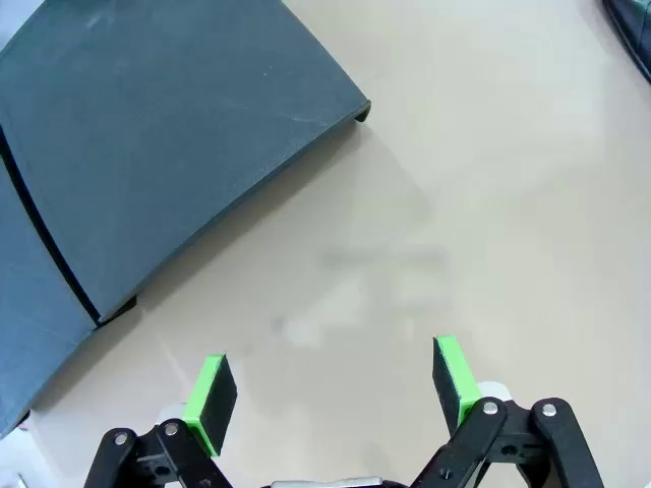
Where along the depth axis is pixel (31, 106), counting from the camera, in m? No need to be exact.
The depth is 0.19 meters.
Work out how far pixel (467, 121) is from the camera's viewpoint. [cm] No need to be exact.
That's 24 centimeters.
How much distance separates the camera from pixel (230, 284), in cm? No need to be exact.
That's 26 centimeters.
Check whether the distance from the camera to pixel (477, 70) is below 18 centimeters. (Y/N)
N
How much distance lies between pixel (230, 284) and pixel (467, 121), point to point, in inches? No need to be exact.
About 8 inches, straight-line.
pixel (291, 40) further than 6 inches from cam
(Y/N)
Y
